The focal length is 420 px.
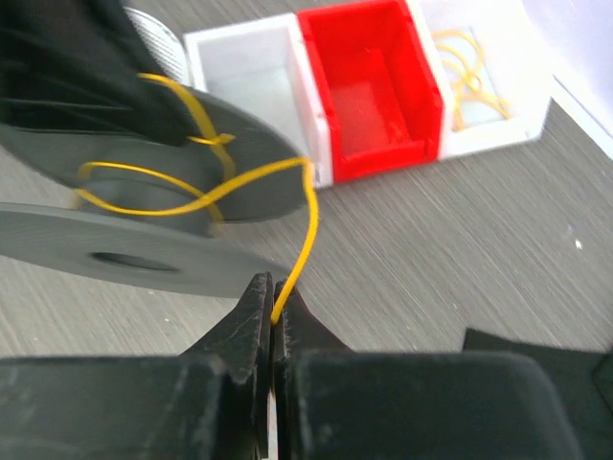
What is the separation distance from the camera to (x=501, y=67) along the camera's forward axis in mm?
504

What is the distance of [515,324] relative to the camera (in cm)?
46.1

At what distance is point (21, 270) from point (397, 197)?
16.96 inches

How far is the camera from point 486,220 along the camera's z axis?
0.486 metres

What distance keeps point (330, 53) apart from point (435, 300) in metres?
0.317

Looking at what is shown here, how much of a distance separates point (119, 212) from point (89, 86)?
0.077 m

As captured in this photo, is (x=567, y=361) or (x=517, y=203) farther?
(x=517, y=203)

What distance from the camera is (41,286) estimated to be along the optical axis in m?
0.435

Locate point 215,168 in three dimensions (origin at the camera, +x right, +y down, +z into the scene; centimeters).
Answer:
(-5.1, -3.4, 22.9)

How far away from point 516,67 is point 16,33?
0.502 metres

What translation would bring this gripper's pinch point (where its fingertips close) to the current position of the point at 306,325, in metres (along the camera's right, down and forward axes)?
(0.012, 0.002, -0.052)

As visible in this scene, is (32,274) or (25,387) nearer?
(25,387)

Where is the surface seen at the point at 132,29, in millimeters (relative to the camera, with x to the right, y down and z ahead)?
(-67, -78, 156)

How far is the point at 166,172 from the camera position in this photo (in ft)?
0.713

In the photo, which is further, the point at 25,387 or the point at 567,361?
the point at 567,361

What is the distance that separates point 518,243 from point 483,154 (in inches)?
4.41

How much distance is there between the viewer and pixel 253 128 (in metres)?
0.198

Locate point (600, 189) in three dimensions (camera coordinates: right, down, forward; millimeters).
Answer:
(345, -48, 505)

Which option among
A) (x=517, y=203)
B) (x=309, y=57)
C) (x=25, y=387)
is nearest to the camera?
(x=25, y=387)

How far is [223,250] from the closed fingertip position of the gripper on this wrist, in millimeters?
42

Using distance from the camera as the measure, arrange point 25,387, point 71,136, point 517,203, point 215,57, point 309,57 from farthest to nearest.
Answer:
point 517,203 → point 215,57 → point 309,57 → point 71,136 → point 25,387

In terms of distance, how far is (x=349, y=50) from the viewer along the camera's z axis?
1.684 ft

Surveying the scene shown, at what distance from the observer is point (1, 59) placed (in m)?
0.130

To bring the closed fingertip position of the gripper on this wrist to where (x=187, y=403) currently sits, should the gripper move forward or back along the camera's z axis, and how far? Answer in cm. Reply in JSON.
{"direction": "back", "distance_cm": 11.6}

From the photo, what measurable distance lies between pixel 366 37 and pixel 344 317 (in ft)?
1.083

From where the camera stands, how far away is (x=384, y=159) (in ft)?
1.481

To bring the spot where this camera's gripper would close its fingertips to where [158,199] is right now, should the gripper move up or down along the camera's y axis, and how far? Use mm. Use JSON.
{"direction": "up", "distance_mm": 36}
